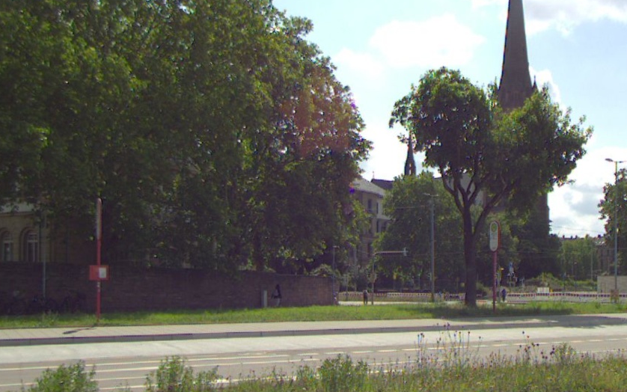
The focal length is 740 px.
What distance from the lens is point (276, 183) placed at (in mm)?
43220

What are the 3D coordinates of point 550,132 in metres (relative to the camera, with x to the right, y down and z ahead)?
(10.91, -2.80, 33.85)

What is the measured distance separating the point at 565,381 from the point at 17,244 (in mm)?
48362

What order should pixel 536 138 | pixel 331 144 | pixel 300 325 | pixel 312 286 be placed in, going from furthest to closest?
pixel 312 286
pixel 331 144
pixel 536 138
pixel 300 325

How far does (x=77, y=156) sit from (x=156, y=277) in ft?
37.4

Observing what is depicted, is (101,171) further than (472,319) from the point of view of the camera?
Yes

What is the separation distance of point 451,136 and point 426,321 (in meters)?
12.5

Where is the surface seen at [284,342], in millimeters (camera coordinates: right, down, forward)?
(-714, 3461, 17981)

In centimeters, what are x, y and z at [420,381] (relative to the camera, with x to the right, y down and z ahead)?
(118, 196, 788)

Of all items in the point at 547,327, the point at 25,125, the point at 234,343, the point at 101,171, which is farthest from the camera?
the point at 101,171

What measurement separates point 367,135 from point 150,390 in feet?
134

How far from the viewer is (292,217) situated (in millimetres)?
44010

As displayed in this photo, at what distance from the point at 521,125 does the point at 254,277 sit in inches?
856

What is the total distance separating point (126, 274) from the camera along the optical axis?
126 feet

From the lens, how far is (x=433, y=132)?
114 ft

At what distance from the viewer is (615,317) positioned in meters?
27.0

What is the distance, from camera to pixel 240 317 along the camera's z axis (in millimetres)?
23186

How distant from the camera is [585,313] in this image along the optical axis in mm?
26708

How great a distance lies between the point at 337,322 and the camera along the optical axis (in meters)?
21.9

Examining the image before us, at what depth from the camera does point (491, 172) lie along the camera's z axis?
33950 mm

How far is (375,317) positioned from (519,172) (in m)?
13.2

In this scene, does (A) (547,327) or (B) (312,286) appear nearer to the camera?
(A) (547,327)

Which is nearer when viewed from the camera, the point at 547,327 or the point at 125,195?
the point at 547,327
